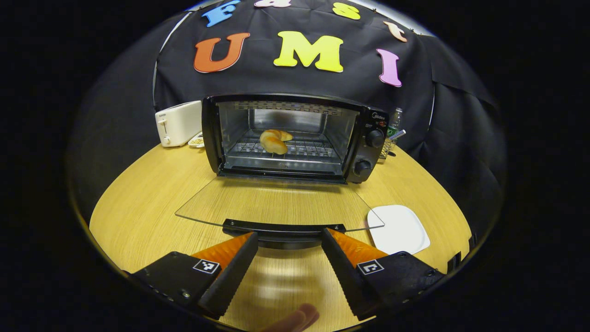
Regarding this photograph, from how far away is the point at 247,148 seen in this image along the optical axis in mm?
316

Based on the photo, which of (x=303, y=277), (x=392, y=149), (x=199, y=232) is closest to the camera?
(x=303, y=277)

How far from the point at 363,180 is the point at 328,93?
1.694ft

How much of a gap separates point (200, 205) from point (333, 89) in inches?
27.39

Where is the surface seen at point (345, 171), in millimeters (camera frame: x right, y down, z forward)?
(102, 4, 271)

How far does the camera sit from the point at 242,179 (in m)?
0.296

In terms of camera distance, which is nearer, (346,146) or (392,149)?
(346,146)

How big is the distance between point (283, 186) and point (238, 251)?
19.3 centimetres

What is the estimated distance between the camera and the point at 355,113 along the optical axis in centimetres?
21.0

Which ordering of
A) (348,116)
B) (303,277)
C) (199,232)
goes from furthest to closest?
(348,116), (199,232), (303,277)

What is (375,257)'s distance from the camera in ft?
0.260

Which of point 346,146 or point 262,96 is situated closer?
point 262,96

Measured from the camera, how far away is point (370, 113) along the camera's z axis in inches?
7.77

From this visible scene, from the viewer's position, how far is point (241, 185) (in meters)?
0.278

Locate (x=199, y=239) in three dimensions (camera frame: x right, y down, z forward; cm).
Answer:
(-13.6, 11.6, 16.1)

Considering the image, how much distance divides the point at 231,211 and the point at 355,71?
793 mm

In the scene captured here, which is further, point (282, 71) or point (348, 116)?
point (282, 71)

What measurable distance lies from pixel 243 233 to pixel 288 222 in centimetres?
8.5

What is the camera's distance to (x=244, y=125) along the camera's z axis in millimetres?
368

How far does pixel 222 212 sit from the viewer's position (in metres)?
0.213

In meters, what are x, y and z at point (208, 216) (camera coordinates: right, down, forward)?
(-0.137, 0.088, 0.200)

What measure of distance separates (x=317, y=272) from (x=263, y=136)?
0.281m

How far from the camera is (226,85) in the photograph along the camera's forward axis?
1.738 ft
